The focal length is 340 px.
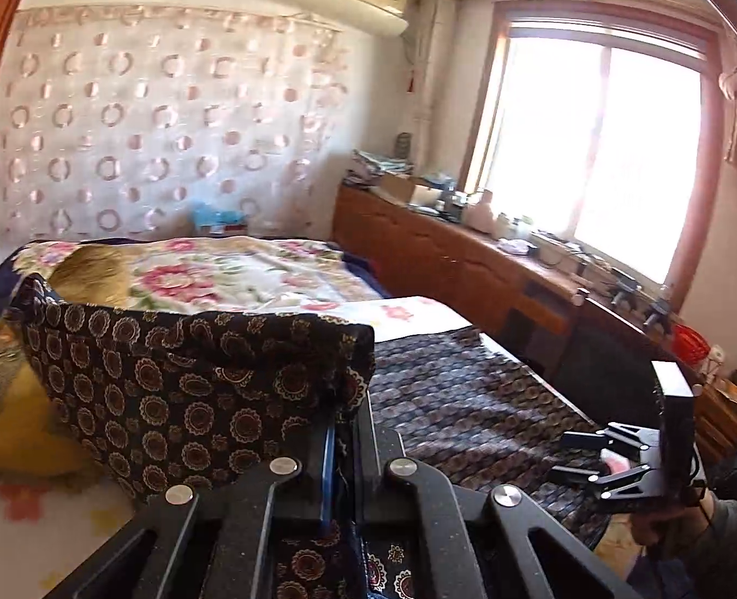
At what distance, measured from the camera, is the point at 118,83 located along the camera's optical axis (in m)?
1.154

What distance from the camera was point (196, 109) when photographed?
1.512 m

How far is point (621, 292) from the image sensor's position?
46.82 inches

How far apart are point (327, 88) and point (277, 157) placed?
57.8 centimetres

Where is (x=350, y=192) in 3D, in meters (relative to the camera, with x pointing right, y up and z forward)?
(-0.113, 0.724, 2.207)

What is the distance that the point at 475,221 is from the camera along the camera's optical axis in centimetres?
179.9

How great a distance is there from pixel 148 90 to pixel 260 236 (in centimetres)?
120.2

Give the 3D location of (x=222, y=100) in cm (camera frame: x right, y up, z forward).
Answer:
(-81.2, 116.8, 157.2)

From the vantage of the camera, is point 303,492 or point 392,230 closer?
point 303,492

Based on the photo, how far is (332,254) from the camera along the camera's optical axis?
153.5cm

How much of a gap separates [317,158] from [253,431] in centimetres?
222.0

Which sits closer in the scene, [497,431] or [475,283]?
[497,431]

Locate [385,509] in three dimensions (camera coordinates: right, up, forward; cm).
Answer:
(0.4, -4.4, 6.1)

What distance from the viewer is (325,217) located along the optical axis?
233.7 cm

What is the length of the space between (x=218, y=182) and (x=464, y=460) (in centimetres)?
201.5

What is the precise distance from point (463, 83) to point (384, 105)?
0.614 metres

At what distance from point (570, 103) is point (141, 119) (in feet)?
7.726

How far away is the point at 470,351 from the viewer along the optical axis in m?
0.425

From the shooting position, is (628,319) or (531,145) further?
(531,145)

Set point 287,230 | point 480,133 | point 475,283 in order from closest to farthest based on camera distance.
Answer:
1. point 475,283
2. point 480,133
3. point 287,230

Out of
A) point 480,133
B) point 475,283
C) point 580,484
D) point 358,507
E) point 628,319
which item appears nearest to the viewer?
point 358,507

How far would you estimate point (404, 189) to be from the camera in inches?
73.89

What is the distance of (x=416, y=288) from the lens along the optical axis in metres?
1.828
